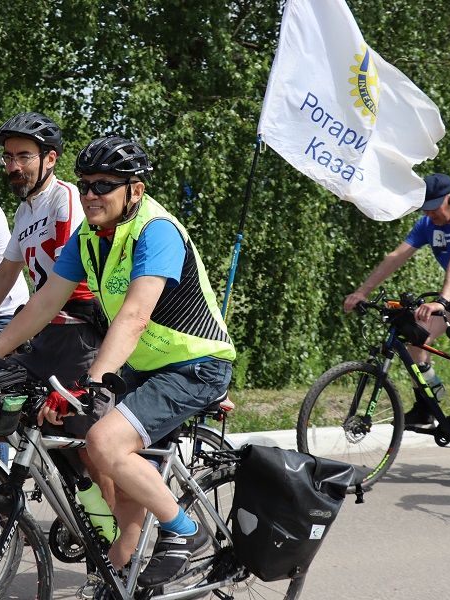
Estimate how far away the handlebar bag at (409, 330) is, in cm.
687.5
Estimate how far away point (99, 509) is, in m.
4.219
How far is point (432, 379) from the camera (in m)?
7.059
